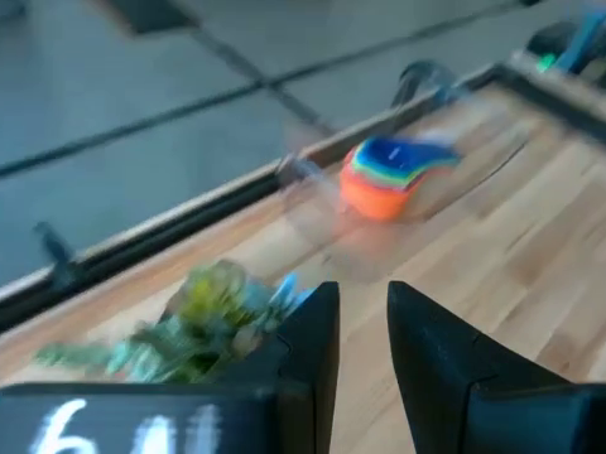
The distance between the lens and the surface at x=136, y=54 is 2358 mm.
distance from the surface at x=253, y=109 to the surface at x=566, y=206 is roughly 1806 mm
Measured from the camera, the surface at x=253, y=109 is 2130 mm away.
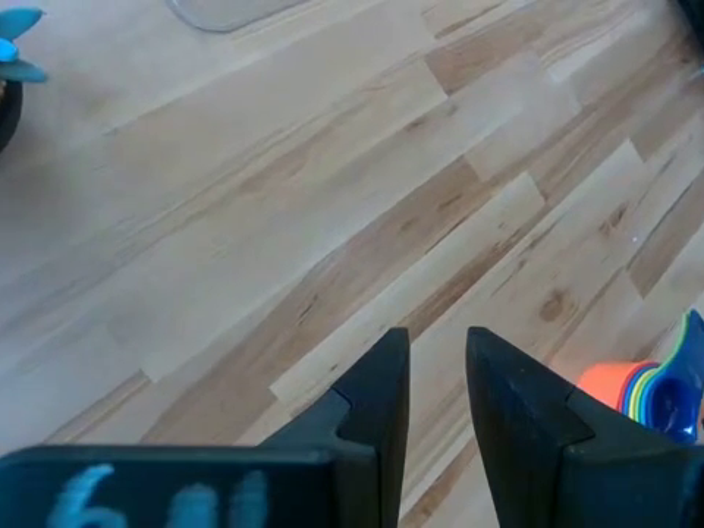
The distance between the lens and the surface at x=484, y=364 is 85 mm.
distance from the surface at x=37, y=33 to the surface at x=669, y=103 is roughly 575 mm
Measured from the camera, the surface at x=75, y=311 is 276 mm away.
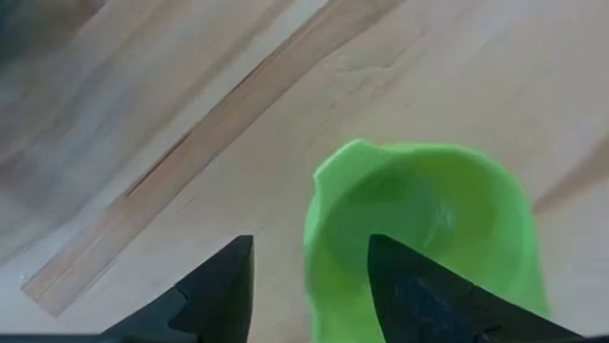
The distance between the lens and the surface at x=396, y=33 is 131 mm.
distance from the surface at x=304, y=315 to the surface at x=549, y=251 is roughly 97 mm
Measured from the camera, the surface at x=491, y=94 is 140 mm away.
